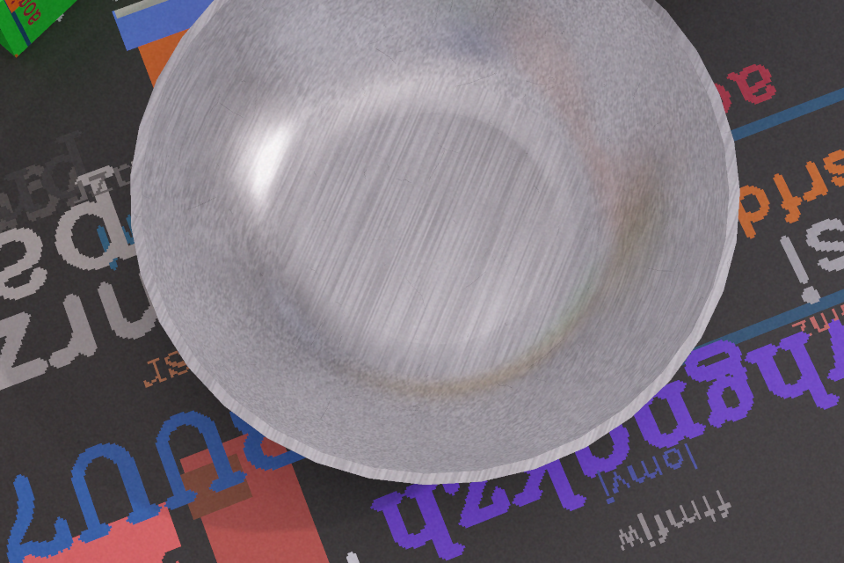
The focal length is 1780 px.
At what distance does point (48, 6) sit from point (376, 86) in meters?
0.10

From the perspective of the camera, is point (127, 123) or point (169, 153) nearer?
point (169, 153)

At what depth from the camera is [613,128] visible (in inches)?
21.13

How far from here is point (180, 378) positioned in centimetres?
52.9

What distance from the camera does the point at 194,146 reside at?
20.61 inches

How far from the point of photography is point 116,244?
541mm

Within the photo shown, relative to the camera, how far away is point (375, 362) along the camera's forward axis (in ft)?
1.72

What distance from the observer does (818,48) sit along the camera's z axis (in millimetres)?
559

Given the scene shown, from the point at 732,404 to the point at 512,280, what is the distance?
0.07 meters

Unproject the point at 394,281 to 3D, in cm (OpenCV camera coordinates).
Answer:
(-0.8, 0.0, 53.3)

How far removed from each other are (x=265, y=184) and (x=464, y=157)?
0.06 m

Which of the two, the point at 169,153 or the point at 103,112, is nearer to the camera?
the point at 169,153

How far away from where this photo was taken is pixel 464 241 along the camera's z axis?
0.54 metres

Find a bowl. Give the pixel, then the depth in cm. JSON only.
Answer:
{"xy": [434, 223], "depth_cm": 53.8}

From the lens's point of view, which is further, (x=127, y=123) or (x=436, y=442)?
(x=127, y=123)

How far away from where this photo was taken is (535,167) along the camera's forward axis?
54.3 cm

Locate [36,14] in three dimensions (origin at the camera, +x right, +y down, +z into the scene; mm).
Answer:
(-119, -82, 550)

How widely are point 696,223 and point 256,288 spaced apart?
0.425 ft
